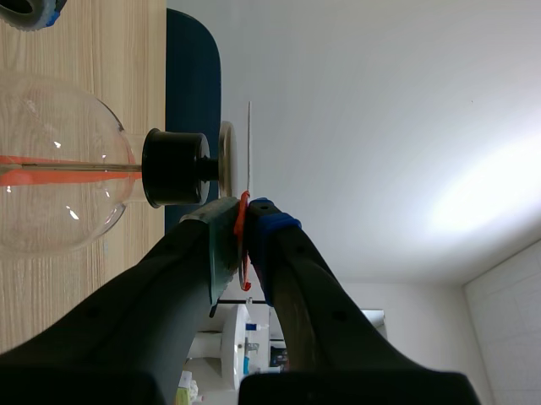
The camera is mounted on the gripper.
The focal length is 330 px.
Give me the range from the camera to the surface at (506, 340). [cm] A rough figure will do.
~207 cm
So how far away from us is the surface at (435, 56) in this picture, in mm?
~991 mm
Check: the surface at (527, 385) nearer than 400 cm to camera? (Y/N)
Y
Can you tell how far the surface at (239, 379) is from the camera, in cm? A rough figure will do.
~210 cm
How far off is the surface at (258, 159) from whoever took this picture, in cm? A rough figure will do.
~140 cm
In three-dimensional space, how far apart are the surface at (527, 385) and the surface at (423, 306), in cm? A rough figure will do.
~72 cm
